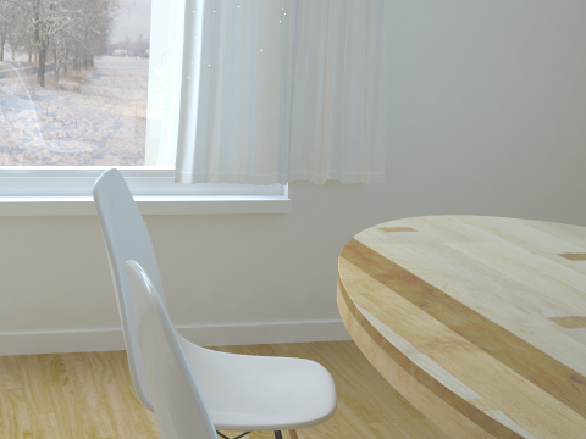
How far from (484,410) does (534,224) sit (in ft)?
4.49

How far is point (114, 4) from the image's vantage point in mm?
3771

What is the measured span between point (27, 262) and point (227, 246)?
2.35 ft

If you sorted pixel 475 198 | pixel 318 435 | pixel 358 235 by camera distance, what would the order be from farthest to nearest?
1. pixel 475 198
2. pixel 318 435
3. pixel 358 235

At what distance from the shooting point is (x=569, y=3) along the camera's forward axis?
13.9 ft

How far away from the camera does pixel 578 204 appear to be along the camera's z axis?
4.43 m

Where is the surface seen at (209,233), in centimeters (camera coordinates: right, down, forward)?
(-30, 5, 396)

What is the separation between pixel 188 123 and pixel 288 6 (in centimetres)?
55

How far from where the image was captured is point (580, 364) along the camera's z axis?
1.73m

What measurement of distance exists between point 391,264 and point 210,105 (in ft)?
5.41

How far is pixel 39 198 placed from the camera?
3752 millimetres

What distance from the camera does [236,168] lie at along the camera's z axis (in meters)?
3.82

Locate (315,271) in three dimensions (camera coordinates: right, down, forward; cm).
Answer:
(8, 19, 413)

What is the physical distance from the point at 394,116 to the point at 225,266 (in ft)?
2.79

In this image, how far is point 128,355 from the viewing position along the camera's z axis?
206 cm

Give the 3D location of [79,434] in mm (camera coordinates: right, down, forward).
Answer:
(-611, 609, 3197)

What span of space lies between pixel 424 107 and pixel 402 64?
0.64 feet

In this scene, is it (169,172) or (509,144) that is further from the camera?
(509,144)

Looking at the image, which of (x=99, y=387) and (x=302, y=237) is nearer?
(x=99, y=387)

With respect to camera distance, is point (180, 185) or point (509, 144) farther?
point (509, 144)

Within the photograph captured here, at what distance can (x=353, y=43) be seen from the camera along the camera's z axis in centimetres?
391

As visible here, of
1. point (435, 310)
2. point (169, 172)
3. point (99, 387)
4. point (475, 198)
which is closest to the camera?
point (435, 310)

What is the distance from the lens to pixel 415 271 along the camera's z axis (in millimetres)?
2255
